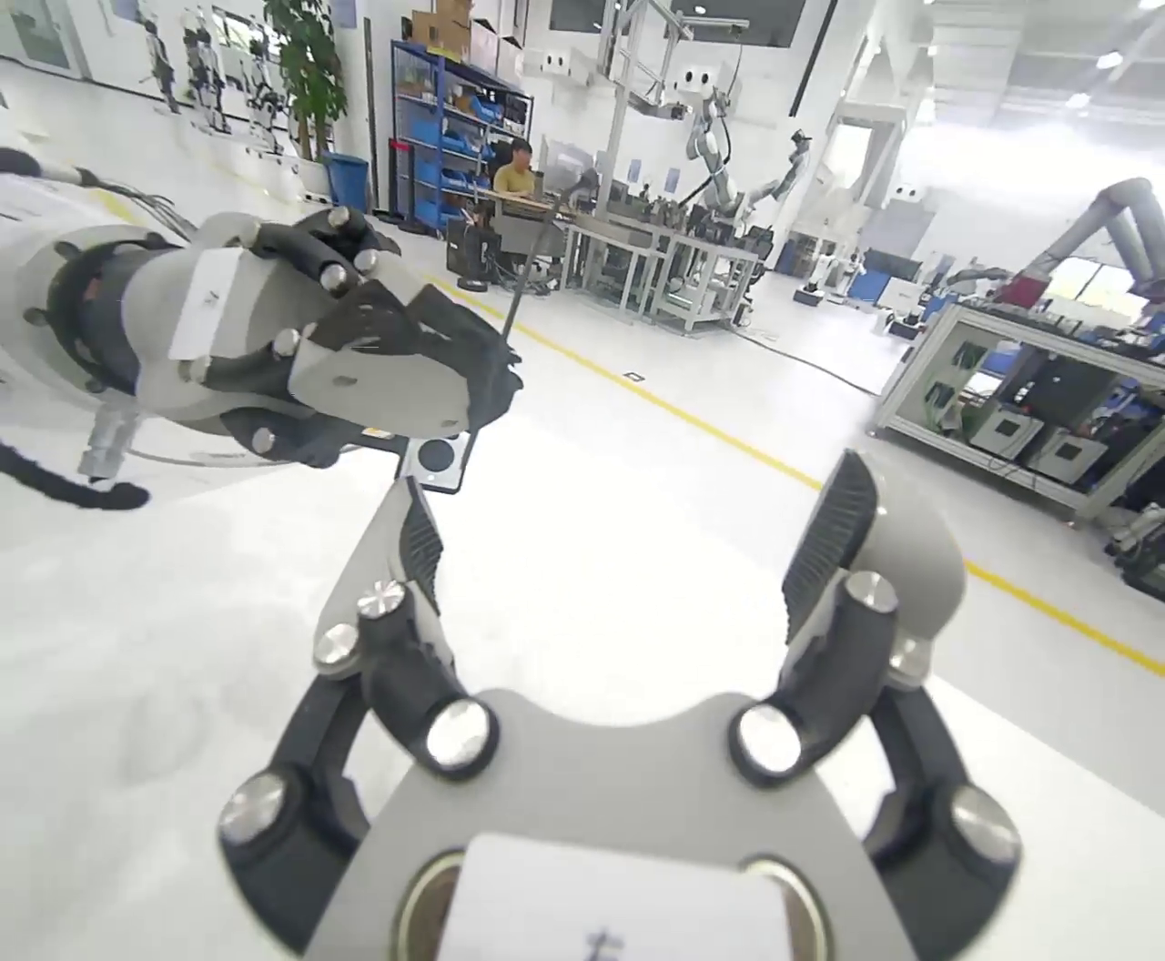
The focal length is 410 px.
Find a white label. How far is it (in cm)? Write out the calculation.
Pixel: (528, 899)
Edges: (454, 897), (782, 897)
Size in the image = 782 - 454 = 328 px
Real size ≈ 3.5 cm
Distance from the camera = focal length · real size / size in the image = 410 · 3.5 / 328 = 4.4 cm
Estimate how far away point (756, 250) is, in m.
4.000
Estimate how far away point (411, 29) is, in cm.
378.0
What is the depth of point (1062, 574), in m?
1.920
